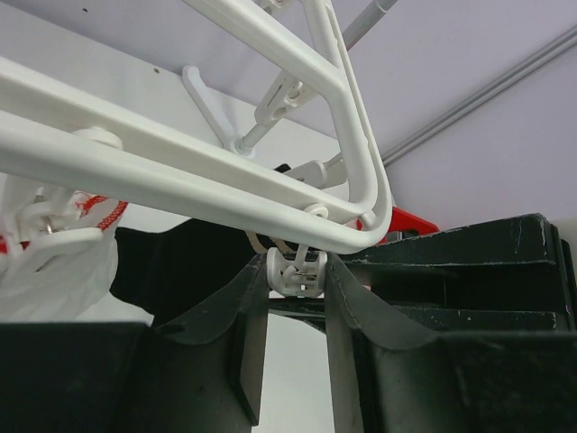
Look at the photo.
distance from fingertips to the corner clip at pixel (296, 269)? Distance is 0.3 cm.
